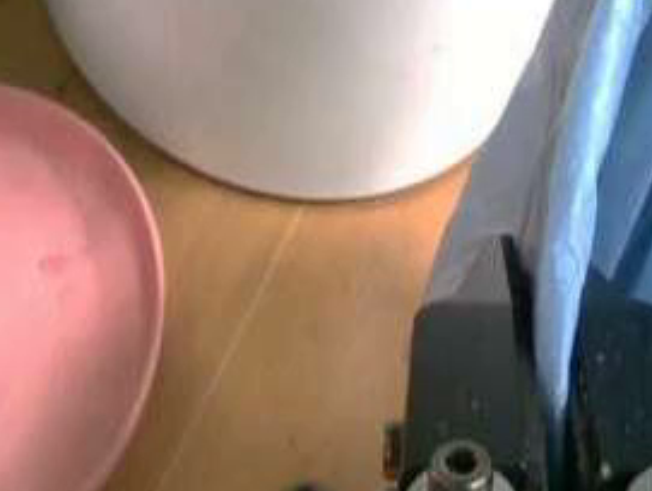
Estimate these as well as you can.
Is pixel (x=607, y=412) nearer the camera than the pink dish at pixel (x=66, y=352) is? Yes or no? yes
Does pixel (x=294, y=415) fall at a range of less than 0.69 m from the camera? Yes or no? yes
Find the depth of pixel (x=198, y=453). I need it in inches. about 16.3 in
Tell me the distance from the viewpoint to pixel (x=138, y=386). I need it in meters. about 0.400 m
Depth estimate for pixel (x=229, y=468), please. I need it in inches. about 16.2 in
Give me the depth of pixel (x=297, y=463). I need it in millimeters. about 416 mm
